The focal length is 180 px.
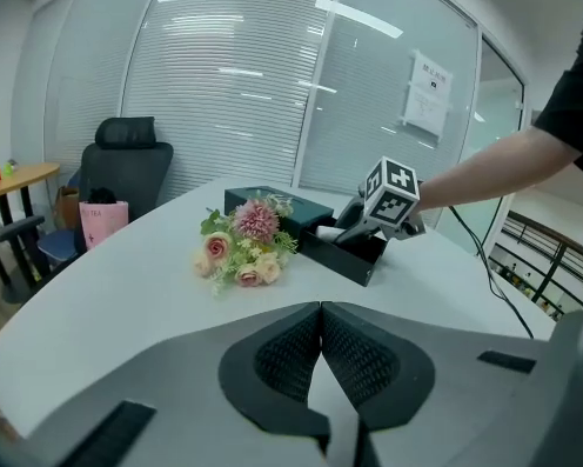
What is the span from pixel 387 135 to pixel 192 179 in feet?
3.734

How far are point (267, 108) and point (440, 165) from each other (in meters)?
1.167

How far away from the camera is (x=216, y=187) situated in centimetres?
69.7

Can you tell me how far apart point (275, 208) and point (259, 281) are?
112 millimetres

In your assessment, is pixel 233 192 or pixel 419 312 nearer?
pixel 419 312

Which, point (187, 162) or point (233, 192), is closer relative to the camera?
point (233, 192)

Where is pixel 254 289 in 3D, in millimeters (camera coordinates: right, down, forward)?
(-55, 82, 257)

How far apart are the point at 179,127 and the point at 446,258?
1.303 m

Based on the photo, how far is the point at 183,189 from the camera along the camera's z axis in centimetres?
94.6

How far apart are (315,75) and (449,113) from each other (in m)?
0.936

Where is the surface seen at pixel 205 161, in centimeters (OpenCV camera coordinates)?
(-47.3, -37.5, 88.3)

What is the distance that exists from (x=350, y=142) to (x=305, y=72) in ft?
1.469

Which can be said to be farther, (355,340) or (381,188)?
(381,188)

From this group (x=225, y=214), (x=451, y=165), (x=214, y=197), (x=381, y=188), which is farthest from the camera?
(x=451, y=165)

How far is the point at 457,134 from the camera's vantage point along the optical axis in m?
0.802

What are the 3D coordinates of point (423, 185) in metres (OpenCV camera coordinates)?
(0.229, -0.082, 0.250)

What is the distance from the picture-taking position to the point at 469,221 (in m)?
1.195

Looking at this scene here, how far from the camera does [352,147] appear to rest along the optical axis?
871 mm

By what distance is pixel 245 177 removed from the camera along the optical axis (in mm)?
931

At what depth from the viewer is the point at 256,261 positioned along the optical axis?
9.89 inches

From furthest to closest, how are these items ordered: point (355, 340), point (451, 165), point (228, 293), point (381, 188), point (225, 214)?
point (451, 165) > point (225, 214) > point (228, 293) > point (381, 188) > point (355, 340)

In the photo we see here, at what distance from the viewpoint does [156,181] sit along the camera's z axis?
762 millimetres

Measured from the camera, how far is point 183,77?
26.50 inches
